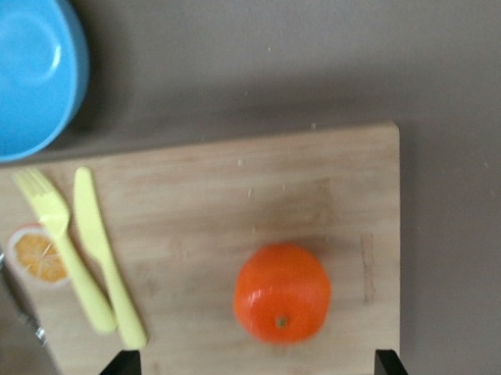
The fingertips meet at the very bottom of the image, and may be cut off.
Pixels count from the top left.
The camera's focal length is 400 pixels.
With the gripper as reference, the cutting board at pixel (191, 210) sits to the left.
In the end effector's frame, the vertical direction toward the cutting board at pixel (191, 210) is up.
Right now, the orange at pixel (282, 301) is 10.8 centimetres from the gripper tips.
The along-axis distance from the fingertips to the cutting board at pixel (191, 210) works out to 14.8 centimetres.
